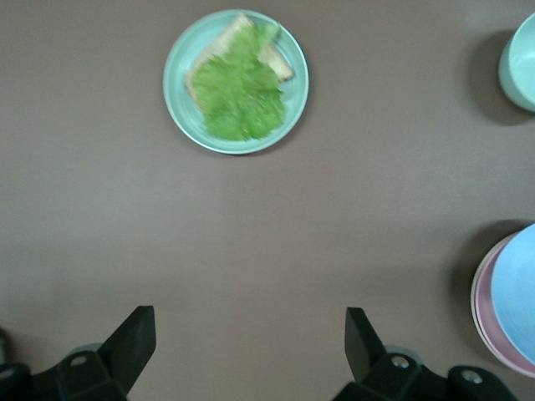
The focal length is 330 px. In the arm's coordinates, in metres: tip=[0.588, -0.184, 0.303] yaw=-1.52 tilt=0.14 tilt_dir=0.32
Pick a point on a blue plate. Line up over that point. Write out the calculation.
Blue plate: at (518, 293)
Going straight down, the gripper lands at: (271, 257)
Error right in the image ≈ 0.324 m
Error up in the image ≈ -0.050 m
Image right, in the arm's axes = (cos(yaw), sin(yaw)) = (cos(-1.52), sin(-1.52)) = (0.051, -0.999)
Image up, in the arm's axes = (-sin(yaw), cos(yaw)) = (0.999, 0.051)
Move = error right × image right + error up × image up = 0.324 × (0.051, -0.999) + (-0.050) × (0.999, 0.051) = (-0.033, -0.326) m
Goal = tip + move = (0.588, -0.184) + (-0.033, -0.326) = (0.555, -0.510) m
Distance to move = √((-0.033)² + (-0.326)²) = 0.328 m
Lined up before moving (within 0.02 m)? 0.328 ≥ 0.02, so no
